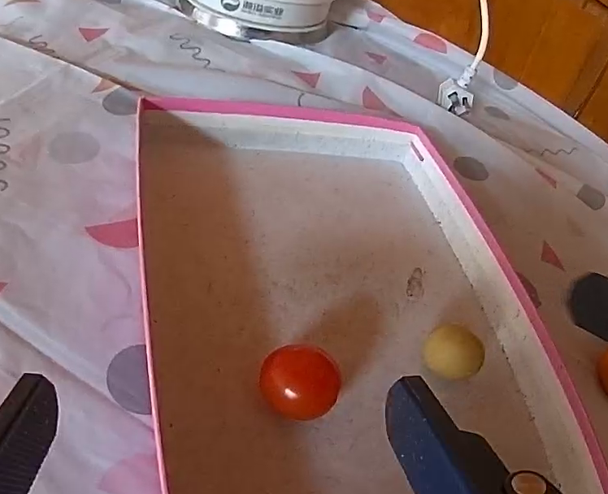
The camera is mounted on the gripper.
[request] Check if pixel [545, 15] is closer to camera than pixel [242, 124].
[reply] No
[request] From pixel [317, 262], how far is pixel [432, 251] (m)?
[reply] Around 0.077 m, point to point.
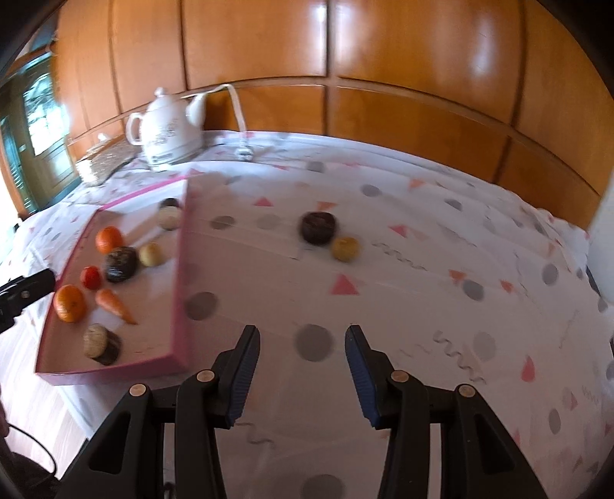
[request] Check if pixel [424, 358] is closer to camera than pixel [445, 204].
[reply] Yes
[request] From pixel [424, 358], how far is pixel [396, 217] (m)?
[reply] Around 0.191 m, point to point.
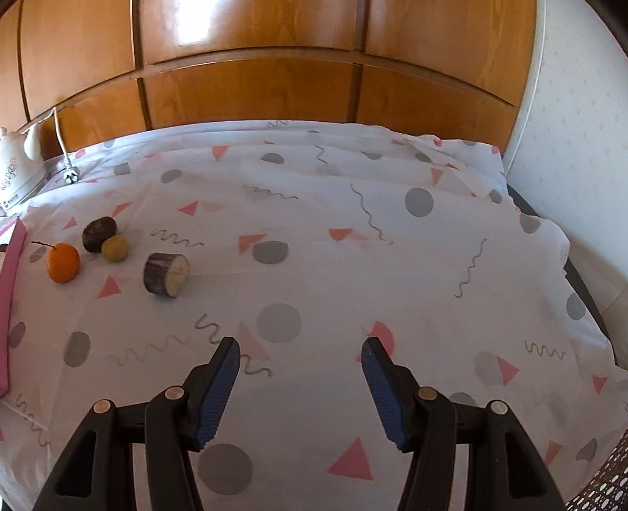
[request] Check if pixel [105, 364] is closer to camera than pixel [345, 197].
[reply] Yes
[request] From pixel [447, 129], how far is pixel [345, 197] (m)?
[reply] Around 0.341 m, point to point.
